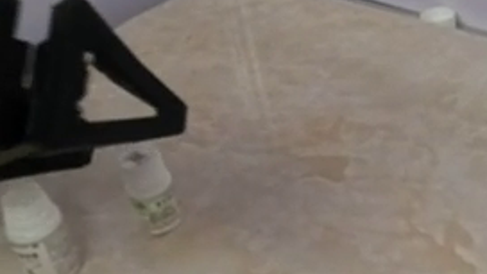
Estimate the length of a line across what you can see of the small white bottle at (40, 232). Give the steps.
Physical size ≈ 3.2 cm
Endpoints: (13, 246), (63, 222)
Size in the image = √((63 - 13)² + (246 - 222)²) = 55 px
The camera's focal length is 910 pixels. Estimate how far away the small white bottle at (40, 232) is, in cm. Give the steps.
Distance from the camera = focal length · physical size / size in the image = 910 · 3.2 / 55 = 52.9 cm
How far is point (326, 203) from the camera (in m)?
0.547
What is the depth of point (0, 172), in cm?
45.4
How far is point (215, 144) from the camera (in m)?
0.623
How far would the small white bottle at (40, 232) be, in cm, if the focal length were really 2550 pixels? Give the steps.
Distance from the camera = focal length · physical size / size in the image = 2550 · 3.2 / 55 = 148.4 cm
